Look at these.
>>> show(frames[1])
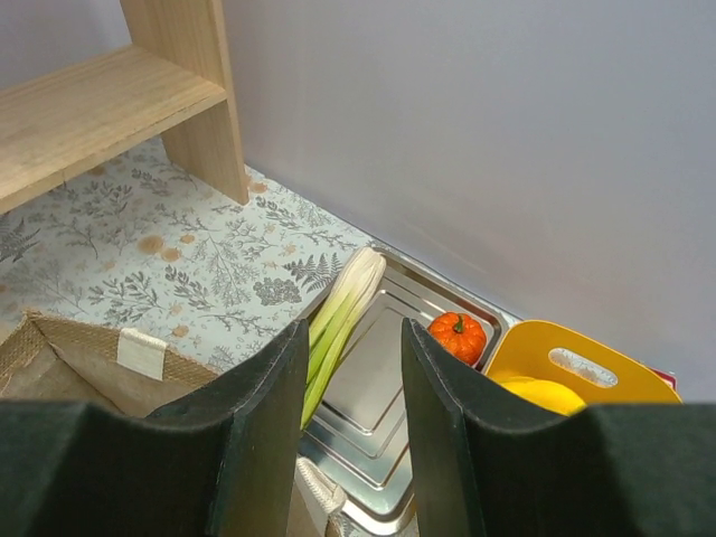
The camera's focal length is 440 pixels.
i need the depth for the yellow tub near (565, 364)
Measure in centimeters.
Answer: approximately 57.0 cm
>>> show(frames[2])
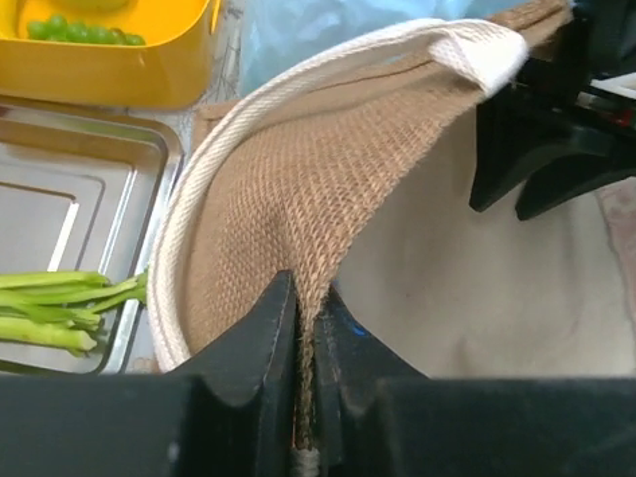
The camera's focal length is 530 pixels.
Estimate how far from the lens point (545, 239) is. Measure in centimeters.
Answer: approximately 36.6 cm
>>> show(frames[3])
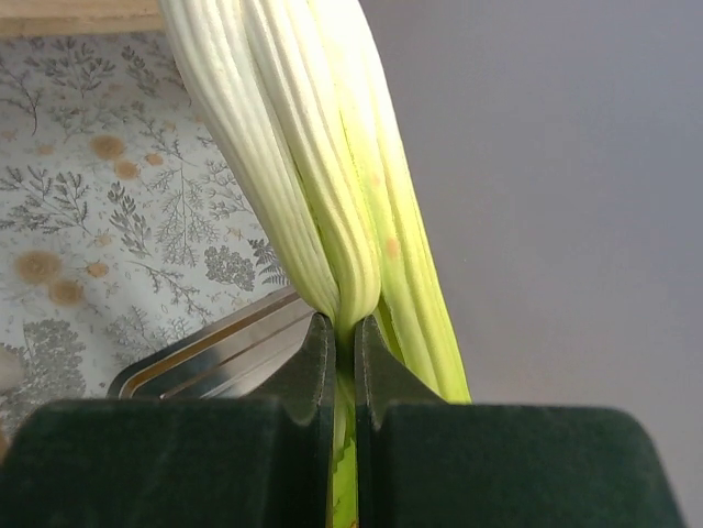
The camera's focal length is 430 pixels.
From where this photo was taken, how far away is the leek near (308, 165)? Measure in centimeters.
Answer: approximately 12.0 cm
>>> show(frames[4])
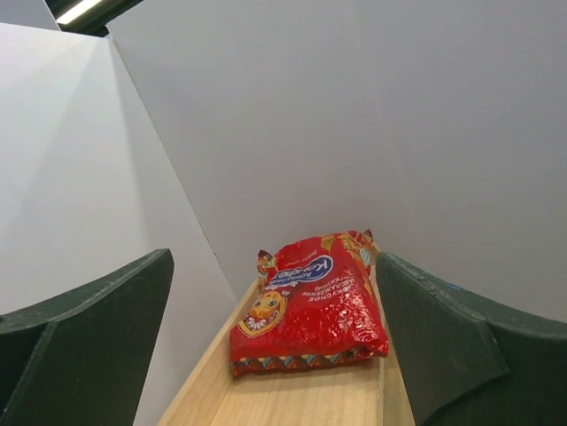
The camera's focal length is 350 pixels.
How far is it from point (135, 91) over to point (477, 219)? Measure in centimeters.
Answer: approximately 62.5 cm
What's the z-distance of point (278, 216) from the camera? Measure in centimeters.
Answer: approximately 64.3 cm
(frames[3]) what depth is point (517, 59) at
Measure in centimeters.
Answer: approximately 40.2 cm
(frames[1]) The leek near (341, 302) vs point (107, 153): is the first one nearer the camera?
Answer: no
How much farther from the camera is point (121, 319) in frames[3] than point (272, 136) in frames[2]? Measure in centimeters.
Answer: 27.5 cm
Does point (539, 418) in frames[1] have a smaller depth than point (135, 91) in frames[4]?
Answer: yes
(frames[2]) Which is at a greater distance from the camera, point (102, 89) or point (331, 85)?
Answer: point (102, 89)
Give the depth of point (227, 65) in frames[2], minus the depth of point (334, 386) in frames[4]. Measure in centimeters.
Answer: 17.8 cm
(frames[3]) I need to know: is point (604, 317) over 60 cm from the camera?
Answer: no
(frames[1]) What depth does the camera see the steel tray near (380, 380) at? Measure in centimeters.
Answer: approximately 58.0 cm
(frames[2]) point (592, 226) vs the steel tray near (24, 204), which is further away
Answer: the steel tray near (24, 204)
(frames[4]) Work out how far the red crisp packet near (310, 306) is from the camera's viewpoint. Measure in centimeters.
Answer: approximately 41.0 cm
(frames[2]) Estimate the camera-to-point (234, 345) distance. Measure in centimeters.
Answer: approximately 9.2 cm
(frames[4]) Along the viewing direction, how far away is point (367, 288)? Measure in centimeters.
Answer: approximately 41.4 cm
